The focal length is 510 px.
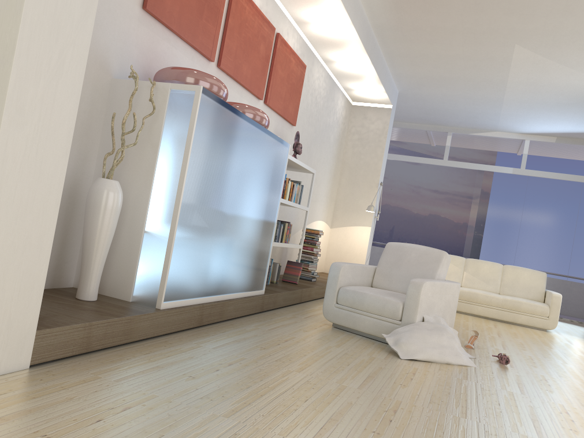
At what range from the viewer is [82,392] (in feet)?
6.64

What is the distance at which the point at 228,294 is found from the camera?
3.98 m

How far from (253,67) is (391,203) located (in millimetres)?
11666

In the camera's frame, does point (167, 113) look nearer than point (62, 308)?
No

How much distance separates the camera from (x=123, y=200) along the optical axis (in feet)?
10.7

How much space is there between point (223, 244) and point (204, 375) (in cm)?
138

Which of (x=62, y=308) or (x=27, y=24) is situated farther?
(x=62, y=308)

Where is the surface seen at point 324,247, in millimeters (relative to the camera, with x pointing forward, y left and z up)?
(8913, -572, -487)

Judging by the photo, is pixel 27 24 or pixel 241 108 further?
pixel 241 108

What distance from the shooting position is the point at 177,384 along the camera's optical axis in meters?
2.32

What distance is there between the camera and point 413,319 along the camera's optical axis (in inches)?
160

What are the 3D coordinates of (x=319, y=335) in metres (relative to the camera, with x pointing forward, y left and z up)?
(4.06, -0.21, -0.92)

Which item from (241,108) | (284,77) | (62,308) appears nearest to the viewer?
(62,308)

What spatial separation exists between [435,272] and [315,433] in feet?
9.47

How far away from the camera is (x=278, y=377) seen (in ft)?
8.87

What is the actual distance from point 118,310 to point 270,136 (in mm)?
1990

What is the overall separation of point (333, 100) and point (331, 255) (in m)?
2.69

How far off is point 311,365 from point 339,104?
599cm

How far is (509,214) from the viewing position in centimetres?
1055

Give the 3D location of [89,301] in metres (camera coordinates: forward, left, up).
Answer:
(2.98, 1.18, -0.48)

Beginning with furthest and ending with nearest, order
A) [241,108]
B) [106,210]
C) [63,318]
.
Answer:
1. [241,108]
2. [106,210]
3. [63,318]

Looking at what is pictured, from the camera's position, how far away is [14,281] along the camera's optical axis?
80.4 inches

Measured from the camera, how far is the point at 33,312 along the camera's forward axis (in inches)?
85.0
